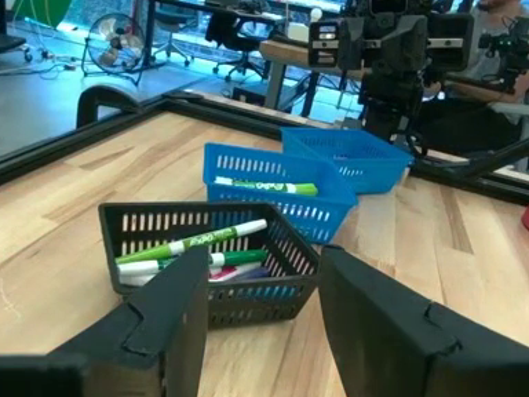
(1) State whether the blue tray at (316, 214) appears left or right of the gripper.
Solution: right
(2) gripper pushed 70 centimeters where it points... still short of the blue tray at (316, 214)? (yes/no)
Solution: no
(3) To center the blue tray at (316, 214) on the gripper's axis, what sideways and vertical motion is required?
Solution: right 7.7 centimeters and down 11.5 centimeters
